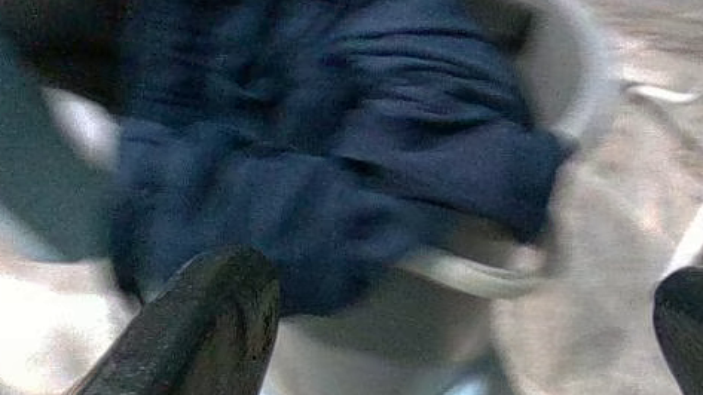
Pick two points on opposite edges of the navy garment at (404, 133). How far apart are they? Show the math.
Real size ≈ 19.8 cm
Opposite edges: (126, 117), (559, 143)
Apparent size = √((559 − 126)² + (143 − 117)²) = 434 px
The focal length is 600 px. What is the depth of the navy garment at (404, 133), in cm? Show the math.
Distance from the camera = focal length × real size ÷ apparent size = 600 × 19.8 ÷ 434 = 27.4 cm
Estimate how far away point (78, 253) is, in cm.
37.1
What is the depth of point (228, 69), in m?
0.30
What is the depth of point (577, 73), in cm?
37.3
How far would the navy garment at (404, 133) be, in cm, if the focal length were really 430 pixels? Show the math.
Distance from the camera = focal length × real size ÷ apparent size = 430 × 19.8 ÷ 434 = 19.6 cm
